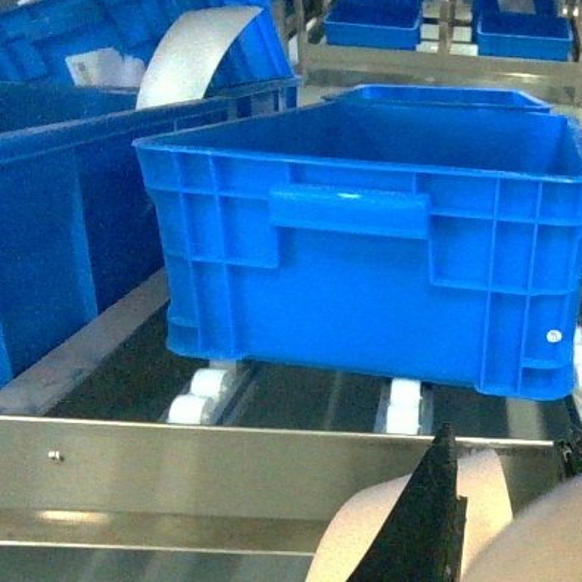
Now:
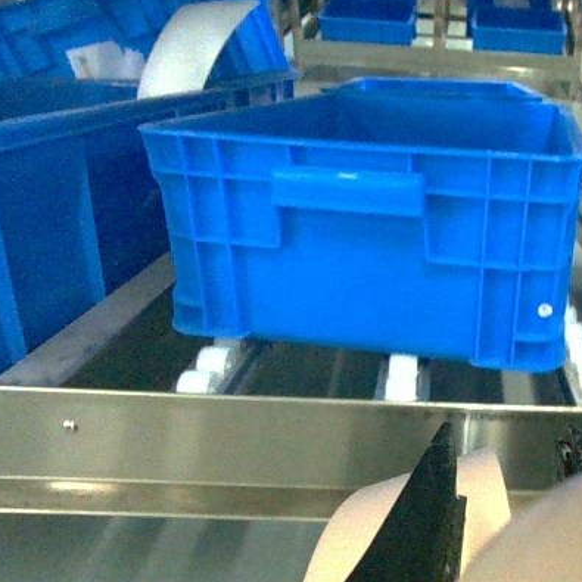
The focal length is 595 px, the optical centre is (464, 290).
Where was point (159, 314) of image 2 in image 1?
[153, 335]
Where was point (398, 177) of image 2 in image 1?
[402, 197]
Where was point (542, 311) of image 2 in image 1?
[551, 337]
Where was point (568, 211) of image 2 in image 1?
[579, 234]
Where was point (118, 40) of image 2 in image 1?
[118, 47]
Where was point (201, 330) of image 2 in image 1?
[195, 352]
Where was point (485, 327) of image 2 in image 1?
[491, 353]
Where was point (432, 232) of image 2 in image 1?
[437, 253]
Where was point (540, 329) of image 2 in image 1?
[548, 355]
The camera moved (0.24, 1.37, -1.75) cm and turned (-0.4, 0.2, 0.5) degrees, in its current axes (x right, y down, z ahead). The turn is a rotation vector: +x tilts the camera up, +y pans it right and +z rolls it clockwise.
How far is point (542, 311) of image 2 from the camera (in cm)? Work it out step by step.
Match in image 1: (551, 337)
Lens distortion: small
Corrected for the turn = (551, 337) rotated by (0.4, -0.2, -0.5) degrees = (549, 332)
Shift in y = 332 - 311 = 21 px
Pixels from centre = 332 - 290 = 42 px
Depth = (focal length * move down - pixels from centre * move ahead) / shift = (595 * 1.37 - 42 * (-1.75)) / 21 = (815.15 - (-73.5)) / 21 = 888.65 / 21 = 42.3 cm
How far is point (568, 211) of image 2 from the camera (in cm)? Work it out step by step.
Match in image 1: (579, 234)
Lens distortion: small
Corrected for the turn = (579, 234) rotated by (0.4, -0.2, -0.5) degrees = (576, 229)
Shift in y = 229 - 211 = 18 px
Pixels from centre = 229 - 290 = -61 px
Depth = (focal length * move down - pixels from centre * move ahead) / shift = (595 * 1.37 - (-61) * (-1.75)) / 18 = (815.15 - 106.75) / 18 = 708.4 / 18 = 39.4 cm
